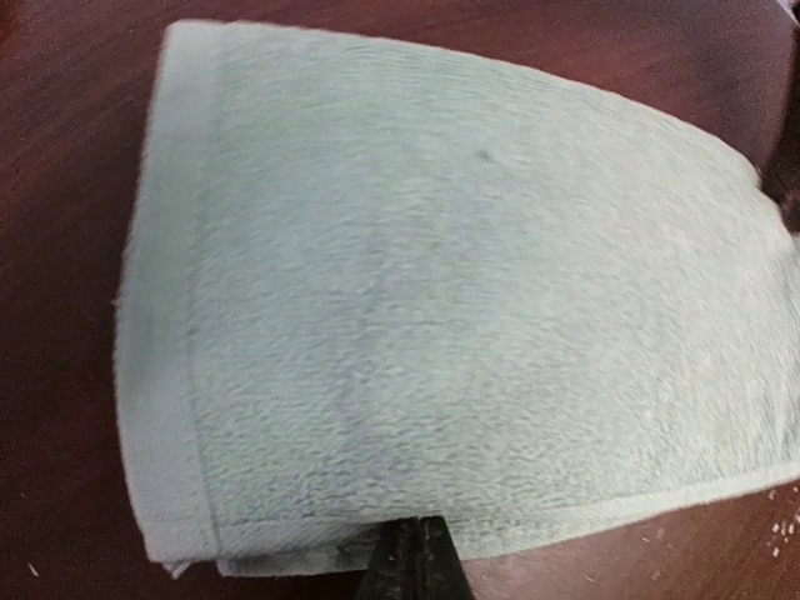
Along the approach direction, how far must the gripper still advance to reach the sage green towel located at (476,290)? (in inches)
roughly 1.5 inches
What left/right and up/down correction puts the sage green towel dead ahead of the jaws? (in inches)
right by 0.6 inches and up by 1.9 inches
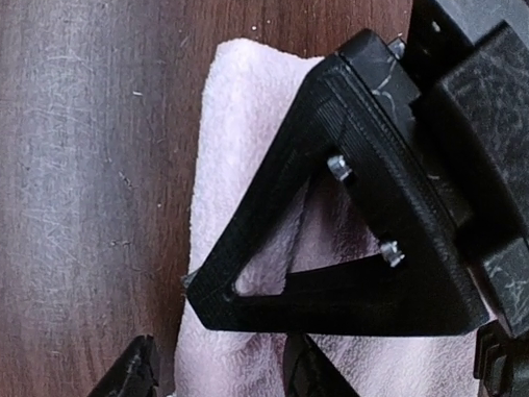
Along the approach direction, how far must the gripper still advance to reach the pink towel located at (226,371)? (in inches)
roughly 0.3 inches
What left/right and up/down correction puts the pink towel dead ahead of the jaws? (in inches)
right by 0.1 inches and down by 0.9 inches
